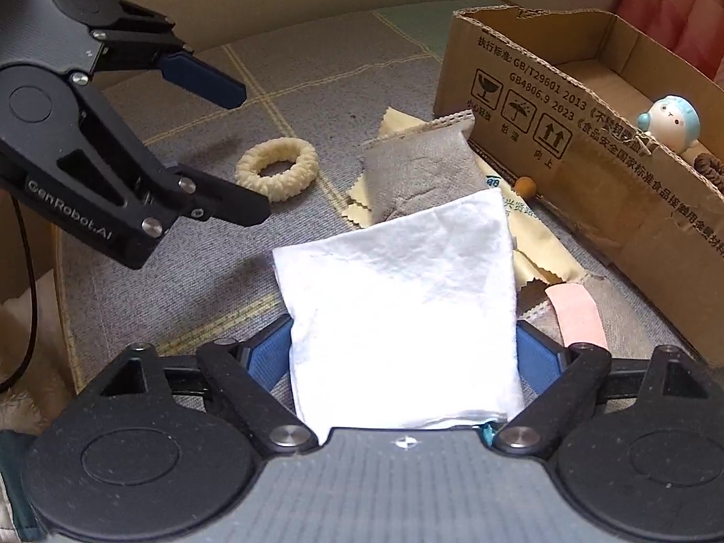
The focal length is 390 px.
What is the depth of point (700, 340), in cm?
16.2
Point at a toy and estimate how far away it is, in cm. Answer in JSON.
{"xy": [670, 120], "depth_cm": 23.5}
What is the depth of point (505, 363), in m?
0.133
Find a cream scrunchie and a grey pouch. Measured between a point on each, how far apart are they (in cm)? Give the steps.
Cream scrunchie: pixel (281, 186), depth ≈ 18.8 cm
Grey pouch: pixel (423, 167), depth ≈ 18.3 cm
Offset in the image plane ≈ 7.1 cm
Depth offset = 18.8 − 18.3 = 0.5 cm
Straight-line distance = √(offset in the image plane² + depth offset²) = √(7.1² + 0.5²) = 7.1 cm
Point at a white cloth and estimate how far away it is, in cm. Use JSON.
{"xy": [403, 309], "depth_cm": 15.0}
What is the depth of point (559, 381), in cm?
8.1
